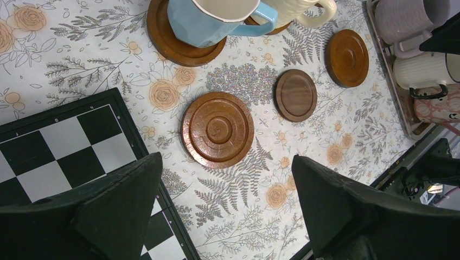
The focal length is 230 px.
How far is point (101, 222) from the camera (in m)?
0.078
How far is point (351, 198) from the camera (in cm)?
8.2
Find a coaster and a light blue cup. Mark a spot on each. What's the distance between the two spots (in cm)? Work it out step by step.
Coaster: at (217, 123), depth ≈ 33.6 cm
Light blue cup: at (205, 20), depth ≈ 22.0 cm
Gap across the image ≈ 9.3 cm
Depth gap = 33.6 - 22.0 = 11.6 cm
Straight-line distance = √(gap across the image² + depth gap²) = √(9.3² + 11.6²) = 14.9 cm
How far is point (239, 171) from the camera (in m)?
0.357
